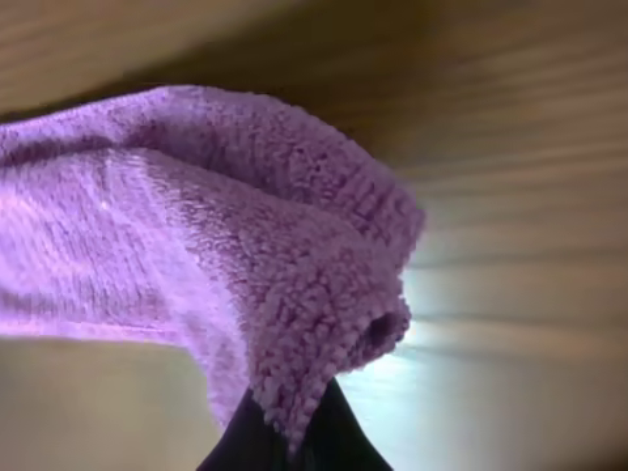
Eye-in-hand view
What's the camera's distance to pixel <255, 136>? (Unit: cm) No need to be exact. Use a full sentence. Relative to the camera, pixel <255, 136> sits at a depth of 13 cm.
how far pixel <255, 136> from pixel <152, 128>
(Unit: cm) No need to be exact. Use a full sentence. A string stretched from pixel <255, 136> to pixel <152, 128> would measure 5 cm.
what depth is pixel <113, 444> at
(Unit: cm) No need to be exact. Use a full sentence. In this image, the depth of pixel <113, 444> is roughly 28 cm.
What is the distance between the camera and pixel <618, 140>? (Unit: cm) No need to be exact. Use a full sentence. The camera sees pixel <618, 140> at a depth of 13 cm.
